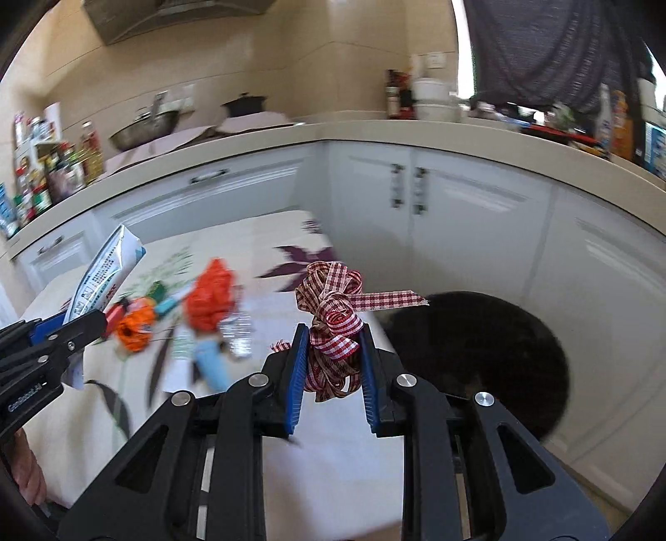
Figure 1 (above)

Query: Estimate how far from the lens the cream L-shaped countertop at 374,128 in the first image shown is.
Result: 0.595 m.
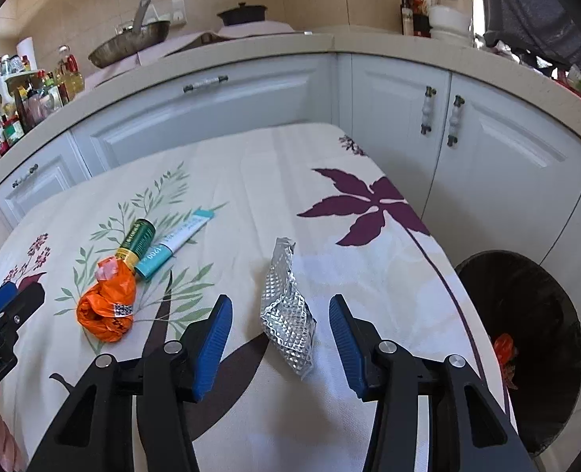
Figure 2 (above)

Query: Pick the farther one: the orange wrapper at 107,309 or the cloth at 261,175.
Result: The cloth.
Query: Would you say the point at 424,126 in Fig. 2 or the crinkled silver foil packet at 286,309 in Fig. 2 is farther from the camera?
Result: The point at 424,126 in Fig. 2.
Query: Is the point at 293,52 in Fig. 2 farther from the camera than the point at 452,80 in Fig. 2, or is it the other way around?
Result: The point at 293,52 in Fig. 2.
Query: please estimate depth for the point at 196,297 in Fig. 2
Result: 0.154 m.
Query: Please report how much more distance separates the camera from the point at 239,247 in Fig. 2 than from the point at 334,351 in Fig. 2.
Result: 0.062 m.
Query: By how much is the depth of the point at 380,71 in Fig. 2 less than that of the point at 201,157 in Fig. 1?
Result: 0.120 m.
